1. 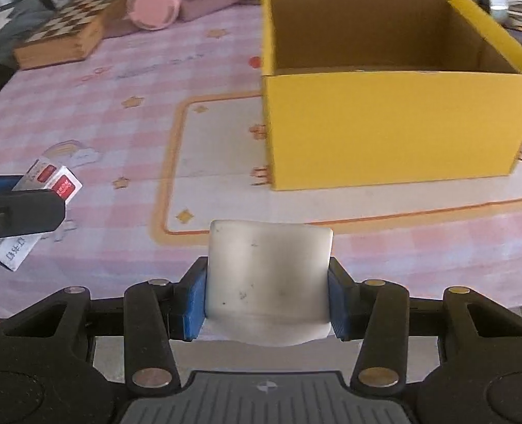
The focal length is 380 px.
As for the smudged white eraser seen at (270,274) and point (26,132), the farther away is point (26,132).
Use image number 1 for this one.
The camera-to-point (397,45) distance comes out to 44.1 centimetres.
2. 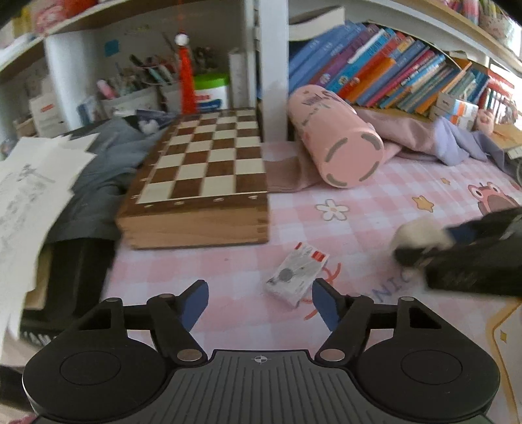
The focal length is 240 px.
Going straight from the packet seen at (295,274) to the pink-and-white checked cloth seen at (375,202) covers 15.9 centimetres.
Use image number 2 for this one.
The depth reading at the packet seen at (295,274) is 19.6 centimetres.
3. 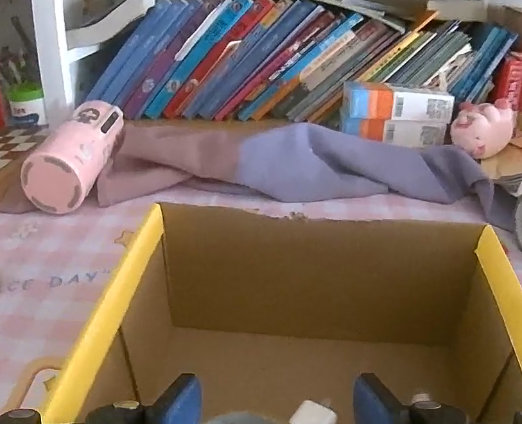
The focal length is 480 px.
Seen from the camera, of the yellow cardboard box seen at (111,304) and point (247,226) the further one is point (247,226).
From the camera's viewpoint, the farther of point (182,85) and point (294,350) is point (182,85).
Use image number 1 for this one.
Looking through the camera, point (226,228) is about 14.1 centimetres away.
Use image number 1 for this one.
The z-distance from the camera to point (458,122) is 27.9 centimetres.
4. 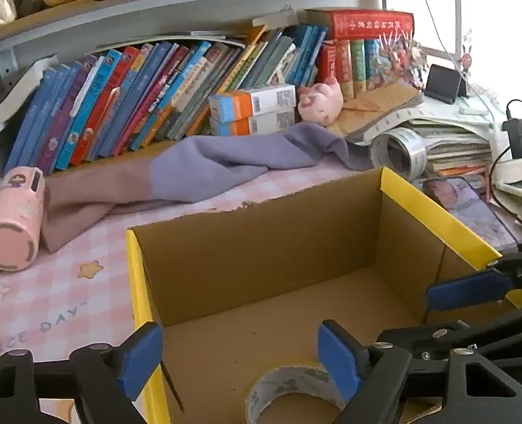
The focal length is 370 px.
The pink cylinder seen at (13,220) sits 40.2 centimetres from the camera.
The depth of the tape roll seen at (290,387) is 26.3 centimetres.
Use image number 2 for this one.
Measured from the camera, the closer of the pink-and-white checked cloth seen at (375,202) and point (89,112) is the pink-and-white checked cloth seen at (375,202).
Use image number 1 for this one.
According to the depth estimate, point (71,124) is 44.3 centimetres from the camera.
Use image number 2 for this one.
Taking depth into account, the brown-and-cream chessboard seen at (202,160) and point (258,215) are 10.5 centimetres apart.
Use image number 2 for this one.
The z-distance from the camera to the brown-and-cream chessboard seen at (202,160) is 26.4 centimetres.
